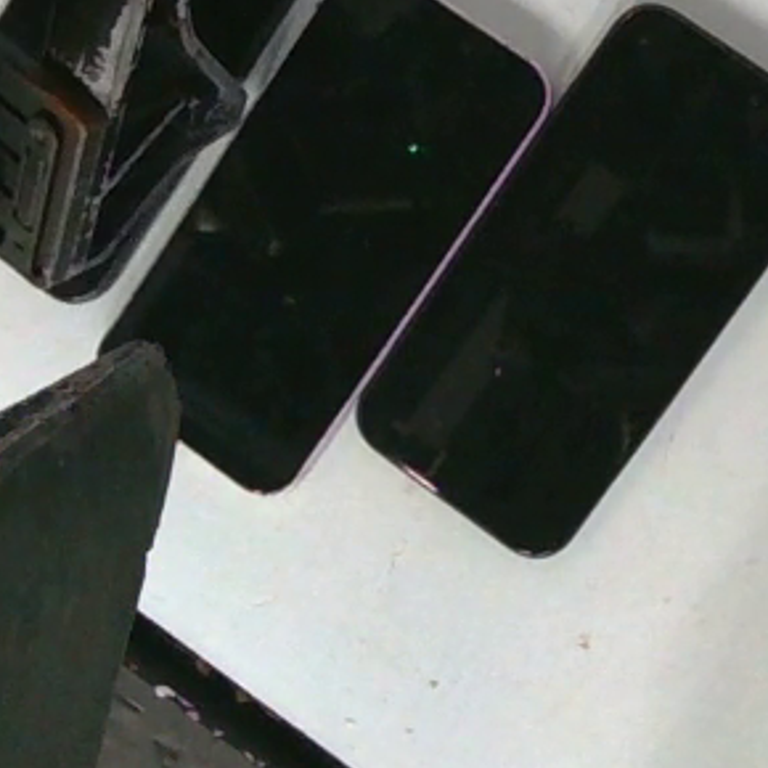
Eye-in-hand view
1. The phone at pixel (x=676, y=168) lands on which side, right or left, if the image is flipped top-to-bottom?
Right
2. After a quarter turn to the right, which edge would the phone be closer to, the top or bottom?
Bottom
